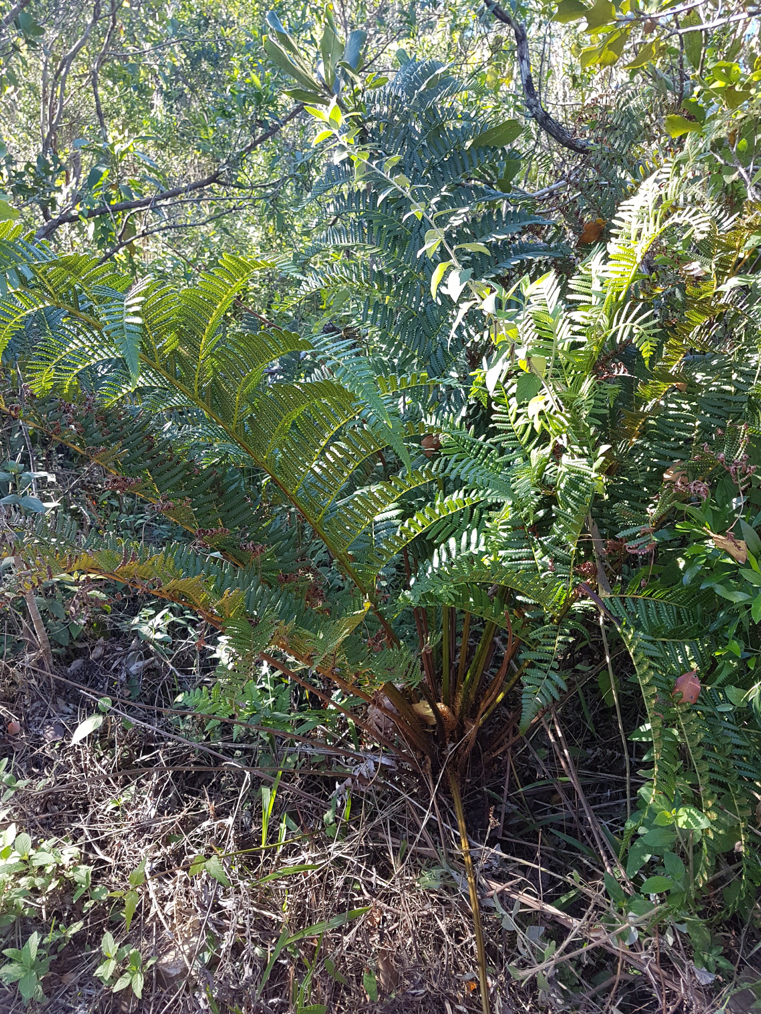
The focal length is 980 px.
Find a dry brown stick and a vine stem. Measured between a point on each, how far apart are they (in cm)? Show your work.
Dry brown stick: at (218, 720), depth ≈ 177.5 cm
Vine stem: at (620, 720), depth ≈ 150.6 cm
Gap across the image ≈ 66.5 cm
Depth gap = 177.5 − 150.6 = 26.9 cm
Straight-line distance = √(gap across the image² + depth gap²) = √(66.5² + 26.9²) = 71.7 cm
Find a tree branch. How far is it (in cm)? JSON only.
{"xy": [162, 195], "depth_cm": 282.1}
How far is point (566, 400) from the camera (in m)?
1.456
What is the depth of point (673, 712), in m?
1.359
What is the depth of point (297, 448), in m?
1.556
